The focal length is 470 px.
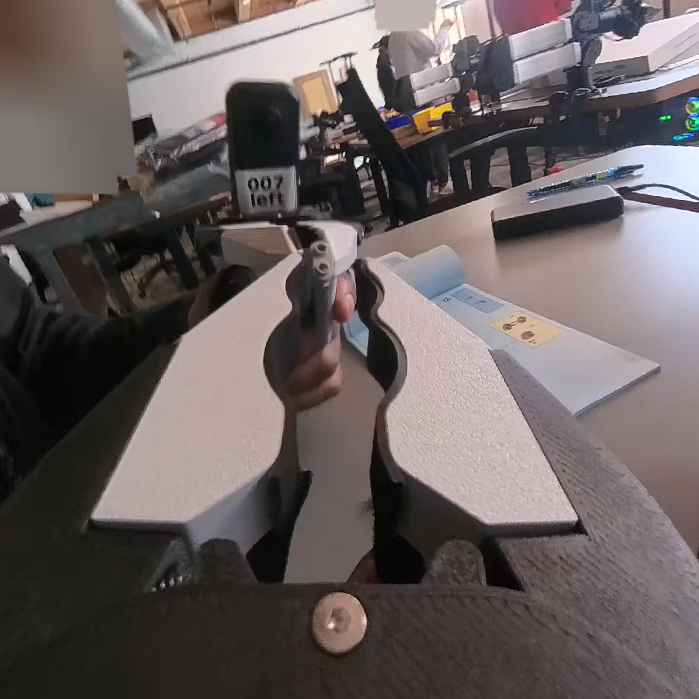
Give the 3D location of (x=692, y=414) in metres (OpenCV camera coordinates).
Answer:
(0.171, 0.031, 0.242)

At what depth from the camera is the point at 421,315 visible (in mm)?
106

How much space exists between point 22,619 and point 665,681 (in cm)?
7.2

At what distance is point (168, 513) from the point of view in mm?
67

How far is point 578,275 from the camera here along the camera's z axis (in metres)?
0.40

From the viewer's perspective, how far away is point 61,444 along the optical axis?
0.246 ft

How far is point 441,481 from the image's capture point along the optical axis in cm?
7.3

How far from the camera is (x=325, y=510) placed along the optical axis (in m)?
0.26

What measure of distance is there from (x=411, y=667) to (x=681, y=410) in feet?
0.83

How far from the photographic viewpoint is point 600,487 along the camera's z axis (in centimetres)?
7.3

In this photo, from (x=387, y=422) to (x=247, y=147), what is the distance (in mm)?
252

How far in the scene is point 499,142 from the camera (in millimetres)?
1225

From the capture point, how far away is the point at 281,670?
5.0 centimetres

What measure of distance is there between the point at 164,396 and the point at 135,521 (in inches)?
0.93

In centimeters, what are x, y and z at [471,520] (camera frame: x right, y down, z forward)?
(1.7, 2.3, 6.8)

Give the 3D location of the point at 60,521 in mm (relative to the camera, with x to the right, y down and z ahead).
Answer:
(-39, 23, 65)
